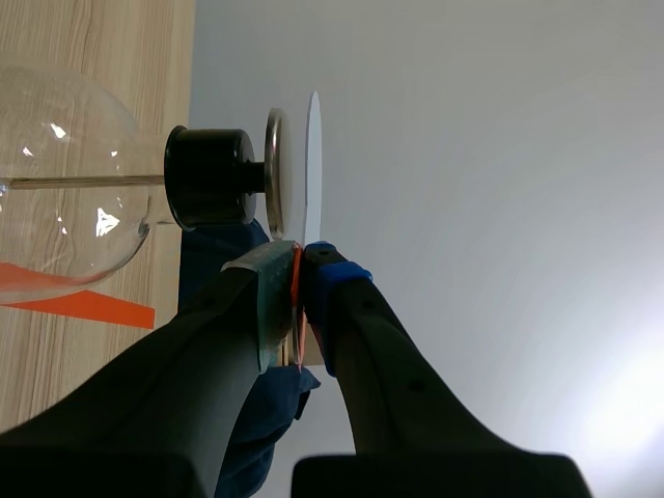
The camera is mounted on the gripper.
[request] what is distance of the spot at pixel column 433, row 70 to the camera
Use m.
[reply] 0.765 m
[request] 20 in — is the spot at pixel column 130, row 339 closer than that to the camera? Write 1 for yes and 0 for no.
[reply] 1
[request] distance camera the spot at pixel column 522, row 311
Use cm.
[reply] 105.8 cm
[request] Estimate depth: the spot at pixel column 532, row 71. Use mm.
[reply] 775 mm
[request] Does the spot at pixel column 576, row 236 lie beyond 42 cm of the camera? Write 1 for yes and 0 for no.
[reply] 1
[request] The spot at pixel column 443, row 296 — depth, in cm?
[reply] 102.4 cm
